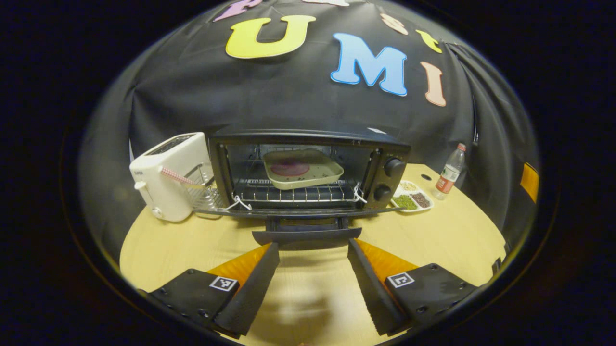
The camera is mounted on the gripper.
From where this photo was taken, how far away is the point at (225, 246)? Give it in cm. about 23.8 centimetres
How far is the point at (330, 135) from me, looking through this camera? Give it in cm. about 22.0 centimetres
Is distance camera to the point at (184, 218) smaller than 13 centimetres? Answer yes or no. no
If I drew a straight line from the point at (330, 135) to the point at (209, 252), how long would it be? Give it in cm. about 32.5 centimetres
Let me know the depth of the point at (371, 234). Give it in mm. about 295 millimetres
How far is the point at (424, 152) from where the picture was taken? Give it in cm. about 65.2 centimetres
